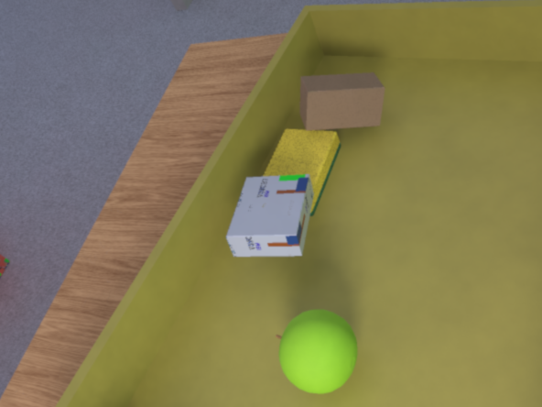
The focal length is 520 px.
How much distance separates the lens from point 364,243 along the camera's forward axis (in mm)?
516

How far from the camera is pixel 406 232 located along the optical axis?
1.662ft

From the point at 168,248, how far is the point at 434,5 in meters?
0.401

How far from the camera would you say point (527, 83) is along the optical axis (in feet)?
1.849

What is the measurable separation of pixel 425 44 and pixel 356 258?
0.293m

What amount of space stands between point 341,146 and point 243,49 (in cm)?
28.8

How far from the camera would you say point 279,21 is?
2.291 meters

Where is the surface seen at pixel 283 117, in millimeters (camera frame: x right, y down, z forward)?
(16, -108, 654)

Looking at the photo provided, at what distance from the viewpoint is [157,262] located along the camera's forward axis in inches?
19.80

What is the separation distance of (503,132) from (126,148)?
1803 mm

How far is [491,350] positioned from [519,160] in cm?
20.0

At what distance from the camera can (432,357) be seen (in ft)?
1.405

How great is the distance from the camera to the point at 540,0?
1.736 ft

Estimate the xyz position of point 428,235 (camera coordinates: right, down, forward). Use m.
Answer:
(0.152, 0.031, 0.497)

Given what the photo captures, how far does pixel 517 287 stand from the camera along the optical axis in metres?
0.438

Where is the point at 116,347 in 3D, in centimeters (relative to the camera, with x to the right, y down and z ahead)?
(-14.2, 13.2, 47.5)

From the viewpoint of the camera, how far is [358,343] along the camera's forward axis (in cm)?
45.7
